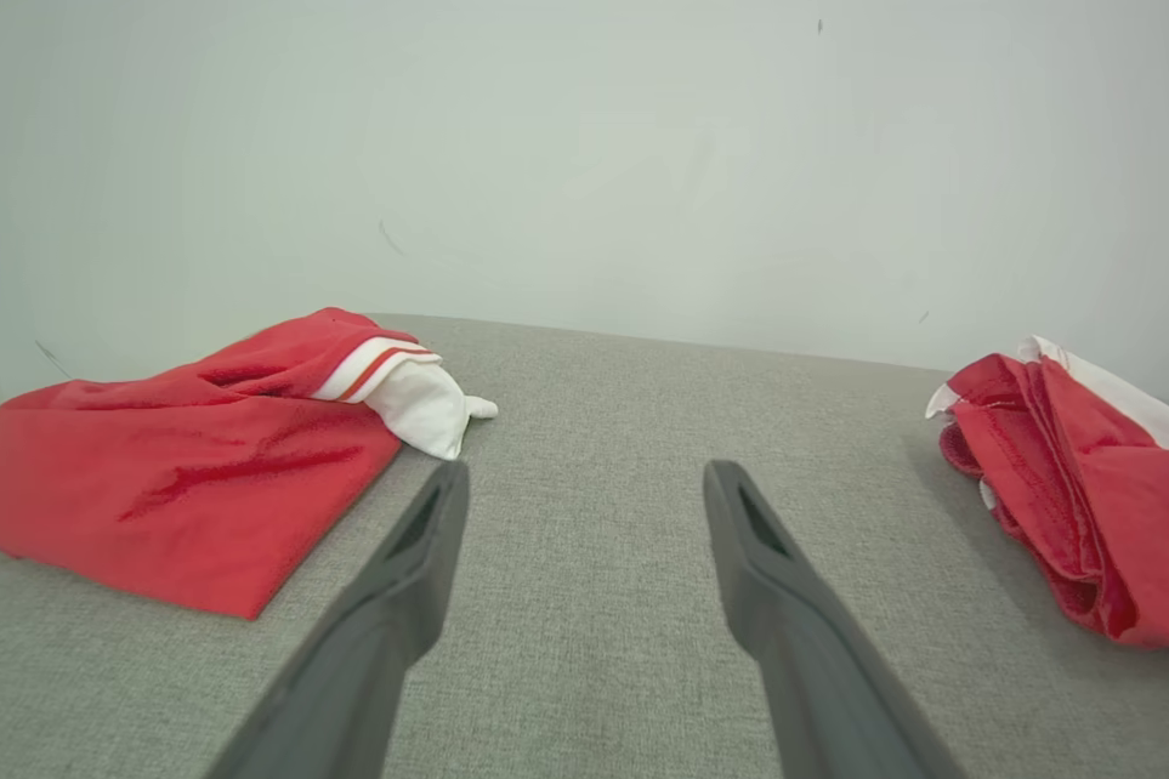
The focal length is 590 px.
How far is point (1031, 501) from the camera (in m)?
0.24
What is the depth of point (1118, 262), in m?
0.56
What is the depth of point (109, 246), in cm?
62.3
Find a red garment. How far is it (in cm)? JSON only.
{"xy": [166, 483], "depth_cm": 21.6}
